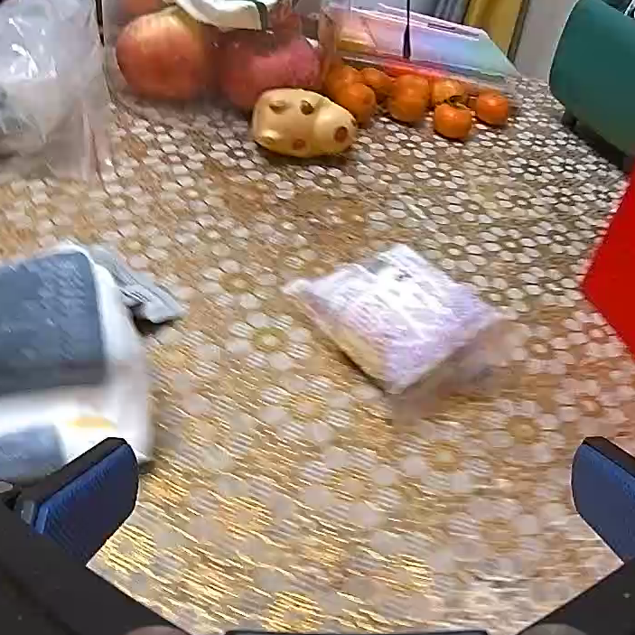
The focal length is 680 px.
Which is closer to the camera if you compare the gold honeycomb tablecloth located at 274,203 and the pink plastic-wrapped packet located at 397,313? The pink plastic-wrapped packet
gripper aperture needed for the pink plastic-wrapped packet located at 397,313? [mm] About 82 millimetres
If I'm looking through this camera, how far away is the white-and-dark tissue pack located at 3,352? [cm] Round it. About 21 centimetres
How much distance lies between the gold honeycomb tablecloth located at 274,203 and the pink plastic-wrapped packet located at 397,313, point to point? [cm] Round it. About 16 centimetres
